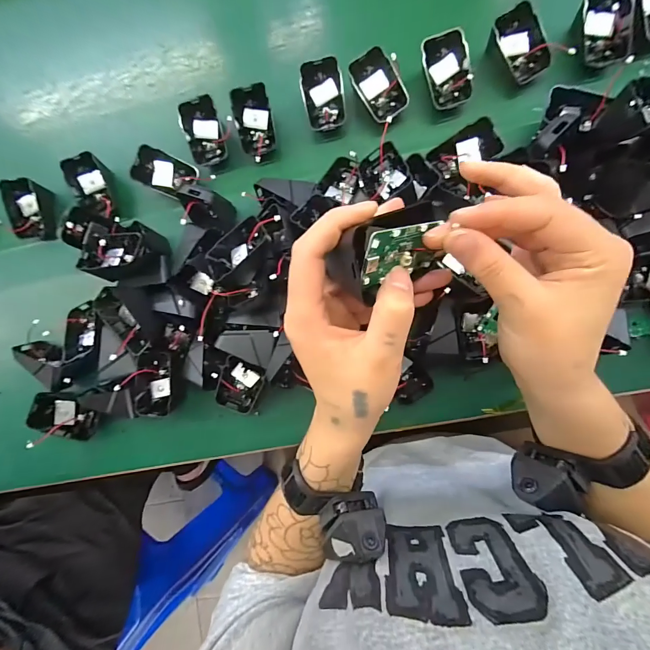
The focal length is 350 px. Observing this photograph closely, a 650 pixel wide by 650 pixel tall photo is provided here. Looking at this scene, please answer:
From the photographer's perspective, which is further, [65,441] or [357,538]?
[65,441]

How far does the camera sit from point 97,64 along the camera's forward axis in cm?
84.1

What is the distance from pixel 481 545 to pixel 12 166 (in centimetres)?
147.3

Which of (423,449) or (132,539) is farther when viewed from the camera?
(132,539)

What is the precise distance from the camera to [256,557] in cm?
29.6

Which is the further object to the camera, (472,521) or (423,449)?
(423,449)

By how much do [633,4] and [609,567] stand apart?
19.65 inches

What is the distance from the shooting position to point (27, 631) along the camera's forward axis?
0.42m

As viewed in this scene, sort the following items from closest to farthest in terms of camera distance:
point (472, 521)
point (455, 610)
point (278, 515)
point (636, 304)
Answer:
point (455, 610)
point (472, 521)
point (278, 515)
point (636, 304)

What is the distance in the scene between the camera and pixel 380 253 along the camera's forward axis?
6.93 inches

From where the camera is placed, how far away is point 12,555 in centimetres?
44.1

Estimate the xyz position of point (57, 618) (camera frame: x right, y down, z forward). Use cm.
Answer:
(-33.9, 37.2, 44.1)

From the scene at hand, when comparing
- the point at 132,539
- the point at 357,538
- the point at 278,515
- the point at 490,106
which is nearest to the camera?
the point at 357,538

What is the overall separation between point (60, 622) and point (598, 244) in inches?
26.94

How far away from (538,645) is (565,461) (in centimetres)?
11.5

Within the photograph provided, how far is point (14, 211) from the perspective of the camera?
434 mm

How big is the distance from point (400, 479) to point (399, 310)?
263mm

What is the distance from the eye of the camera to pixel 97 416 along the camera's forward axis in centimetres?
41.0

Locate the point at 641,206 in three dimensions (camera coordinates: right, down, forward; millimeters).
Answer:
(283, -106, 310)

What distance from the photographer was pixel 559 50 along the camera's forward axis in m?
0.36

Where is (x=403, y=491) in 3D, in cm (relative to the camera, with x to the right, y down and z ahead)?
(7.5, 16.0, 33.3)

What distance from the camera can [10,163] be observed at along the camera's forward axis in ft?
3.43

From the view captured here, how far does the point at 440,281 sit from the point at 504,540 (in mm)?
175
